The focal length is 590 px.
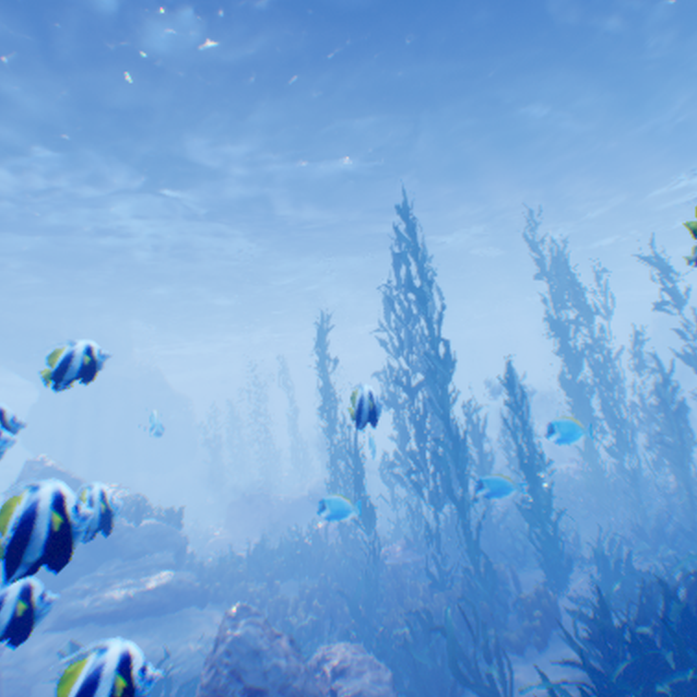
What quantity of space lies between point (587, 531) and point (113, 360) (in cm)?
3260

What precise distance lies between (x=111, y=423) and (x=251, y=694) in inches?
1319

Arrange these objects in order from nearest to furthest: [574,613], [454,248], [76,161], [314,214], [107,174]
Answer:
[574,613]
[76,161]
[107,174]
[314,214]
[454,248]

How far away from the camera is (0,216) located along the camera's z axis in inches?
791

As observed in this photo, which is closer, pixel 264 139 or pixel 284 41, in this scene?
pixel 284 41

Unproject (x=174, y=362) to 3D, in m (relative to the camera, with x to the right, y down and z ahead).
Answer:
(-17.73, 1.02, 61.95)

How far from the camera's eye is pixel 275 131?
1678 cm

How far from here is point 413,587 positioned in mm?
13237

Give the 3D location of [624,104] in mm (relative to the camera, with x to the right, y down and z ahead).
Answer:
(8974, -7982, 17997)

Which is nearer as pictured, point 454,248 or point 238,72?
point 238,72

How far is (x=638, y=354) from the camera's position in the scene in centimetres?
1551

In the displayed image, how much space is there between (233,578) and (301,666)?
842cm

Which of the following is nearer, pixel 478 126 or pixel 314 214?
pixel 478 126

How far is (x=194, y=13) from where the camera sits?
37.6 ft

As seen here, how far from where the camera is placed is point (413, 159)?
20.1 metres

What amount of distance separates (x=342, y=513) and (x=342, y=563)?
7575 mm

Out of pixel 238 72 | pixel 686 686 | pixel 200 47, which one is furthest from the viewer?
pixel 238 72

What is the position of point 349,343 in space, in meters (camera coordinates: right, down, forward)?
(0.23, -0.92, 69.42)

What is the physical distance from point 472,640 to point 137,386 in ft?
111

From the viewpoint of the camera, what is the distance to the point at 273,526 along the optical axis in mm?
23014

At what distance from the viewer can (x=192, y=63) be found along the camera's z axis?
13.1 meters

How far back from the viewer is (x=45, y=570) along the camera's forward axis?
49.6 ft

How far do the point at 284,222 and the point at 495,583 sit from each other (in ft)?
55.4
